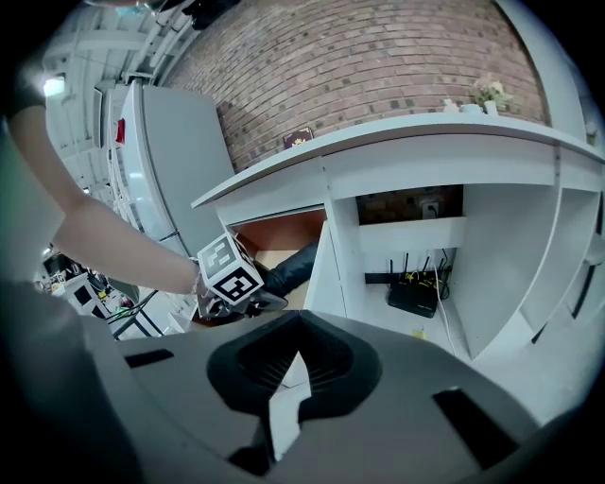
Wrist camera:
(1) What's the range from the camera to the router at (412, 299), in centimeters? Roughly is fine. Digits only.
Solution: 63
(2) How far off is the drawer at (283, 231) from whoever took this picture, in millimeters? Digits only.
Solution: 347
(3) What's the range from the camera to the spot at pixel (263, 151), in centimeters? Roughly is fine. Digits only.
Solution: 79
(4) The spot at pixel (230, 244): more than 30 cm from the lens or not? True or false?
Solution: False
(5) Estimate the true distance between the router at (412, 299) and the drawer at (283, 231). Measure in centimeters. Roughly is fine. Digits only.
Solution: 79
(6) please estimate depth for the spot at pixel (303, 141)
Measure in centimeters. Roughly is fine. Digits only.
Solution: 64
